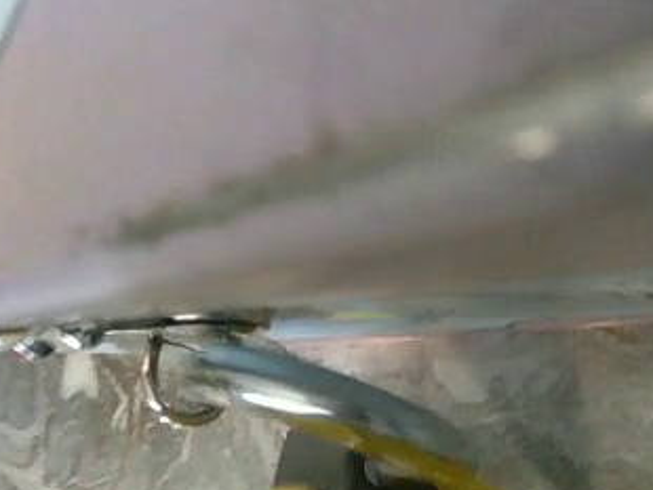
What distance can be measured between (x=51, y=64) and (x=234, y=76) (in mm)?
18

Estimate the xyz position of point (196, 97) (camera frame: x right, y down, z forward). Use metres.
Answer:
(-0.007, -0.008, 0.045)

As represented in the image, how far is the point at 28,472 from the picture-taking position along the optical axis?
22.9 centimetres

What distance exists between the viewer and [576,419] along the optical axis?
0.097 m

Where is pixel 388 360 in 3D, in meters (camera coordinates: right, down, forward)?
(0.009, 0.017, 0.123)

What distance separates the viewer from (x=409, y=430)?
9.1 centimetres

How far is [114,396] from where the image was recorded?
19.3 cm

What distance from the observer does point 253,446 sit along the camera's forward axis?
148mm

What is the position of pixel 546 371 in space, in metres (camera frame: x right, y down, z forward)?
(0.027, 0.016, 0.101)

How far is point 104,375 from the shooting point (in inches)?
7.80

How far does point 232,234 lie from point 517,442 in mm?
71

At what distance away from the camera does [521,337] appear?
104 mm

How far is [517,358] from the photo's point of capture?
105 millimetres

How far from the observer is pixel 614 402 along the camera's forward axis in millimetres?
93

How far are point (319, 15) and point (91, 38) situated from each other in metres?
0.019
